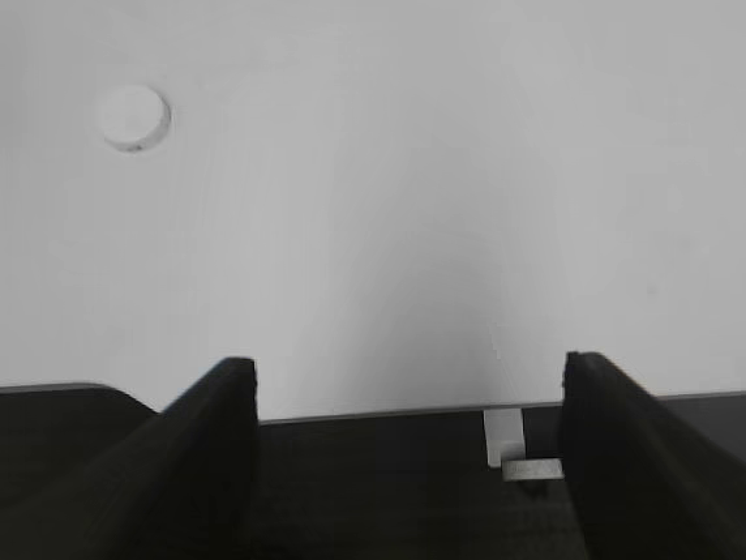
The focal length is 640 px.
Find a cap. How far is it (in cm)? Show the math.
Position in the image: (134, 118)
Opposite edges: (98, 119), (171, 119)
Span in the image = 171 - 98 = 73 px
Actual span ≈ 3.9 cm
Depth = focal length · actual span / span in the image = 640 · 3.9 / 73 = 34.2 cm
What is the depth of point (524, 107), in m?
0.377
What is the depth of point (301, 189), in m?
0.354
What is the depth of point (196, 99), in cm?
37.0
